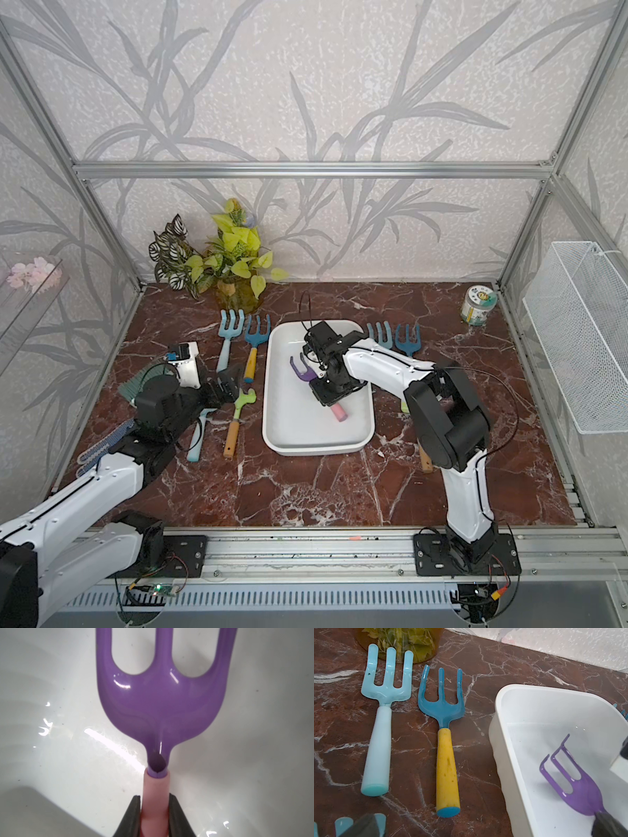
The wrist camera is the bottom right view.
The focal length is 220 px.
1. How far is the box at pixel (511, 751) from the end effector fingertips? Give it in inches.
It's 5.8 in.
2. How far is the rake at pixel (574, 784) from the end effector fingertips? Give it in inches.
It's 10.6 in.
